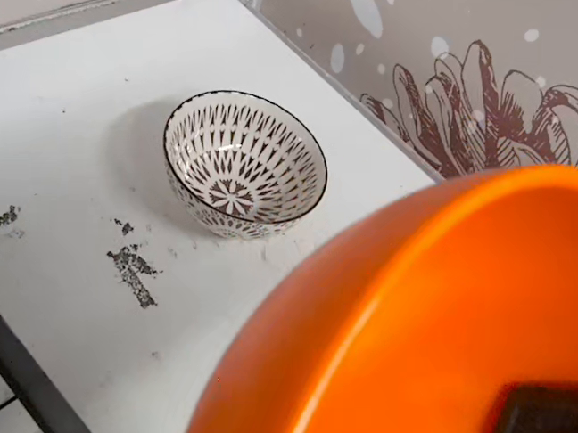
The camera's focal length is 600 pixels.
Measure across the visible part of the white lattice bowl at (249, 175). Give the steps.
True size ≈ 11.0 cm
Edges: (193, 96), (290, 225)
Apparent size = √((290 − 193)² + (225 − 96)²) = 161 px
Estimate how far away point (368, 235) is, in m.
0.077
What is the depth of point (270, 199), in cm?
44.7
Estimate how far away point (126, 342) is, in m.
0.369
